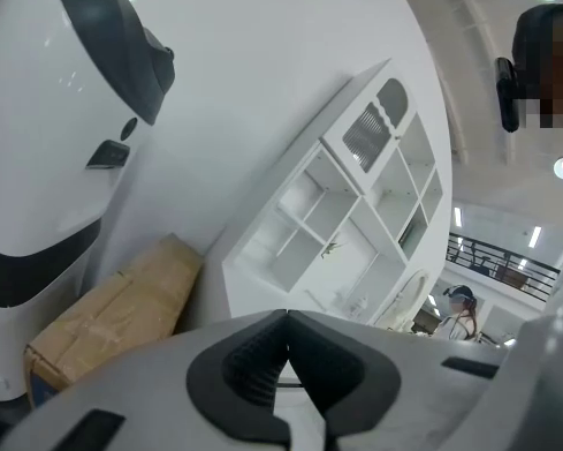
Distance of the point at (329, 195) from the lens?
82.5 centimetres.
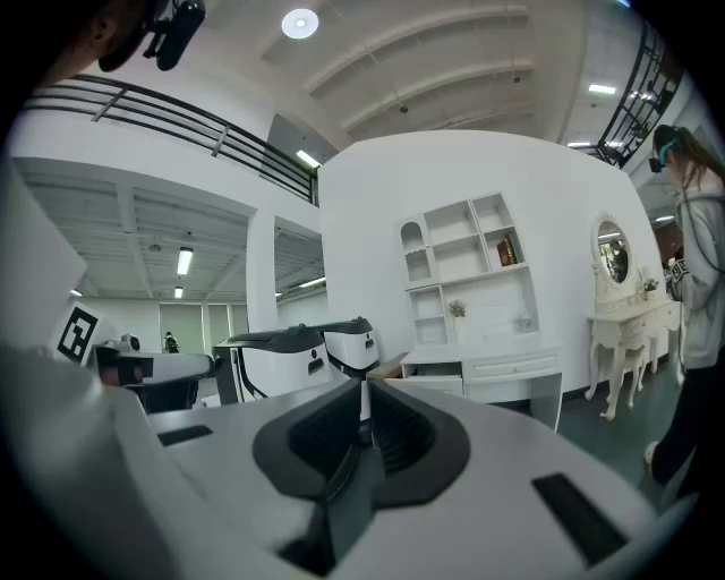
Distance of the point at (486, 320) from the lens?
130.4 centimetres.
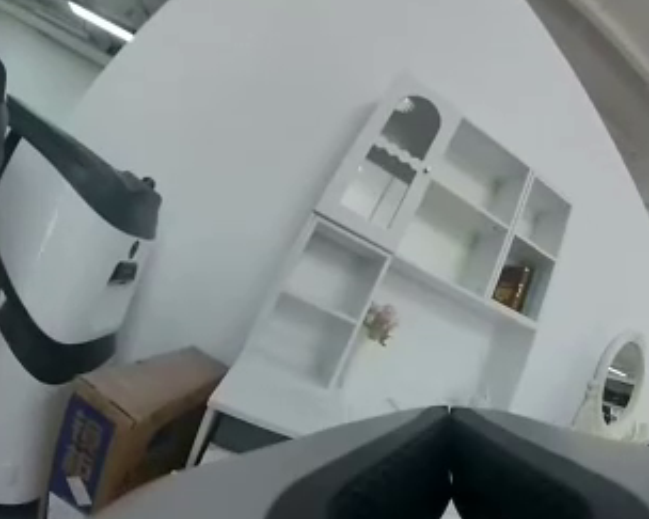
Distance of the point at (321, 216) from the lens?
105.5 centimetres.
